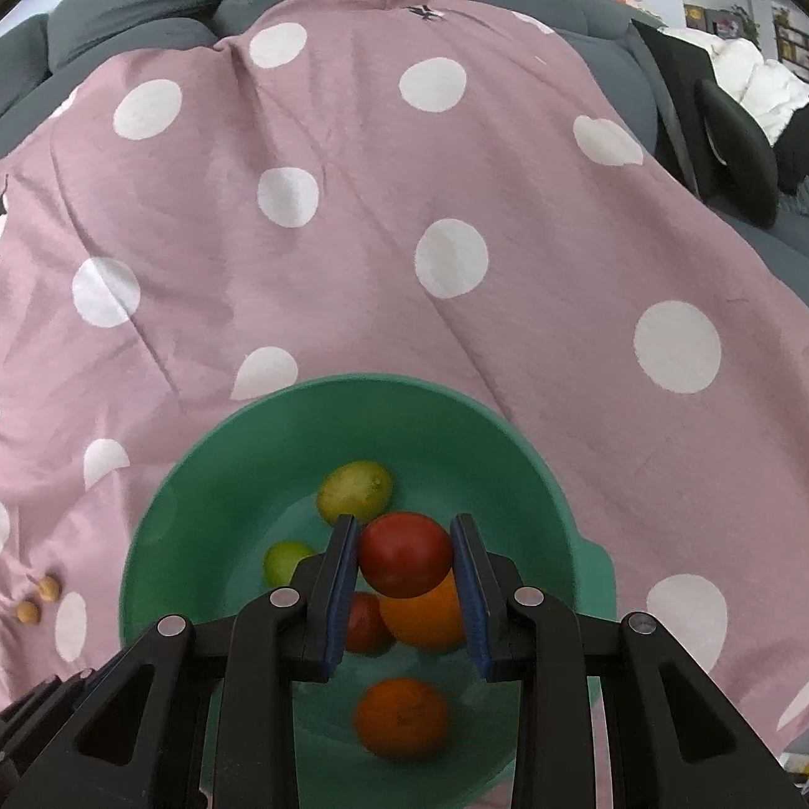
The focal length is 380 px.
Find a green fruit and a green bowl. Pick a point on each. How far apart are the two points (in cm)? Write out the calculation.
Green fruit: pixel (360, 487), depth ≈ 20.7 cm
Green bowl: pixel (243, 490), depth ≈ 21.4 cm
Offset across the image ≈ 7.3 cm
Depth offset = 21.4 − 20.7 = 0.7 cm
Distance = √(offset across the image² + depth offset²) = √(7.3² + 0.7²) = 7.3 cm
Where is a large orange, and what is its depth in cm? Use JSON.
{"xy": [401, 717], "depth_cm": 12.5}
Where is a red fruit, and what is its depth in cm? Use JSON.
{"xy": [405, 551], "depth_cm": 10.6}
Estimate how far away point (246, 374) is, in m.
0.339
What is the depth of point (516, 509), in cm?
16.0
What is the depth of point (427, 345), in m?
0.308
